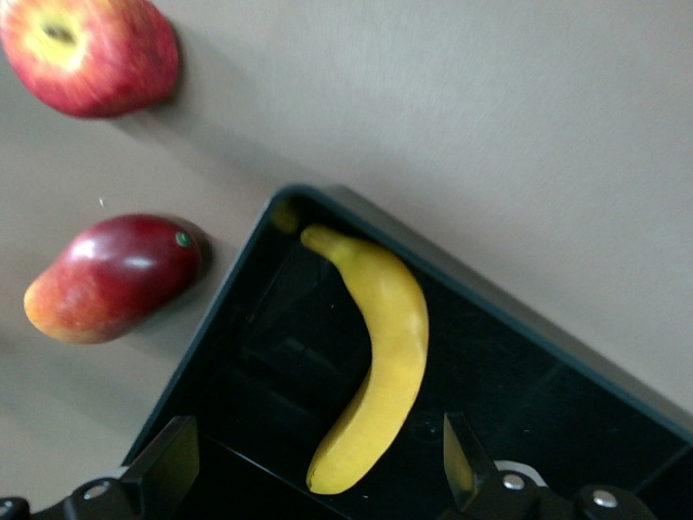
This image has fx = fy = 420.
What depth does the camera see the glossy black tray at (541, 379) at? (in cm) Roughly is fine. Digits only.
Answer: 28
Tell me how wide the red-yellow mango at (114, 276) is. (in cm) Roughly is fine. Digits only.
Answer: 6
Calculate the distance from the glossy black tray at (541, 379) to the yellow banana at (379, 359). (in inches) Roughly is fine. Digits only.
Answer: 5
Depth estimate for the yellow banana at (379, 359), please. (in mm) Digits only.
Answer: 232
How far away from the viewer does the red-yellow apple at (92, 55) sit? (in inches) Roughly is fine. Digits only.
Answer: 8
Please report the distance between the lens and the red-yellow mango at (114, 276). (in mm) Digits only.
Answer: 230
